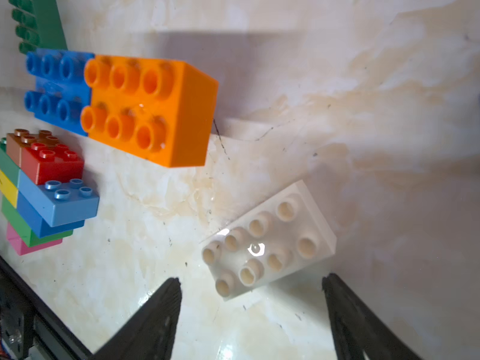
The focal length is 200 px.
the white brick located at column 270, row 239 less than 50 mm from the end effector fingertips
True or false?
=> true
